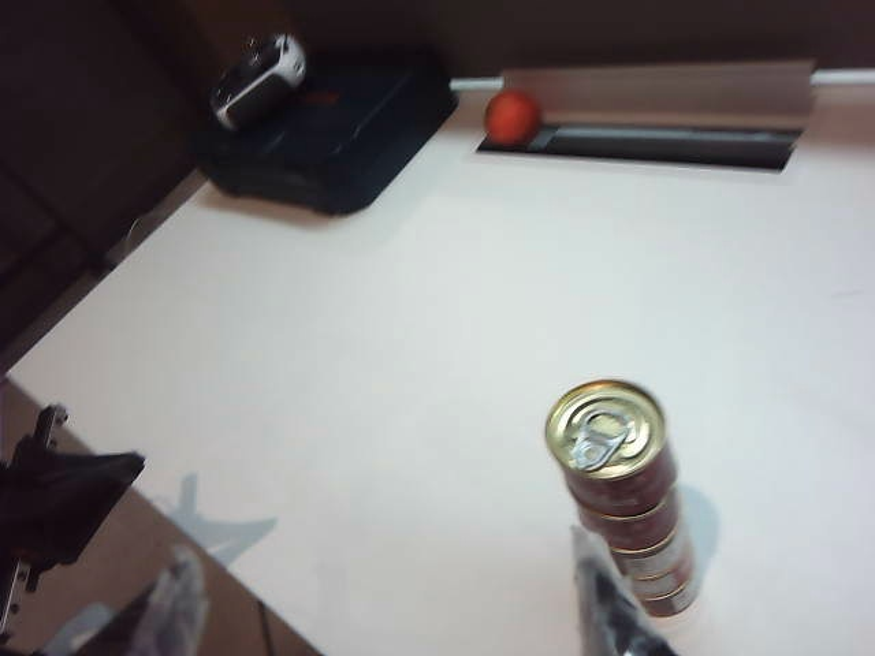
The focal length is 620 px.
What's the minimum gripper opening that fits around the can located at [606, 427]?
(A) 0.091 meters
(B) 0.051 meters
(B)
